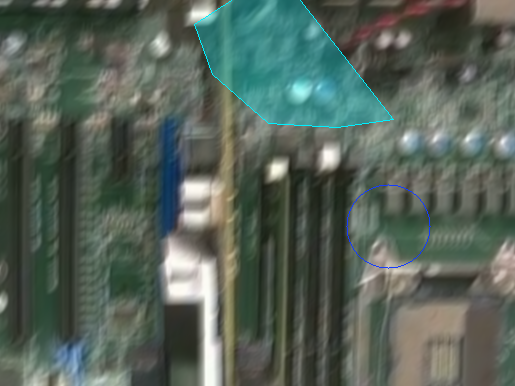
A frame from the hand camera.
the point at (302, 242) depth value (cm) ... 26.6
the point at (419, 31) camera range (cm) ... 26.7
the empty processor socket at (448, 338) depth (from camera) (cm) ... 28.2
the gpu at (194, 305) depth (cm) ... 13.2
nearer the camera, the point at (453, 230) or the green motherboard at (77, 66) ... green motherboard at (77, 66)
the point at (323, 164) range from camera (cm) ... 24.8
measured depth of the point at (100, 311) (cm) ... 25.2
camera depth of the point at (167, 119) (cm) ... 25.2
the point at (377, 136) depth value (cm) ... 27.1
